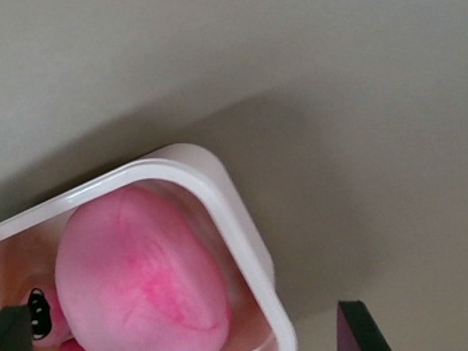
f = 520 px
how do i move the hand so it points straight at the toy @ 158,326, left/right and up/down
Answer in cm. Number only. Use signs: + is left and down. -> (4.1, 15.2)
How far does the TCP still need to travel forward to reach the level of the toy @ 158,326, in cm? Number only. -> 27.9
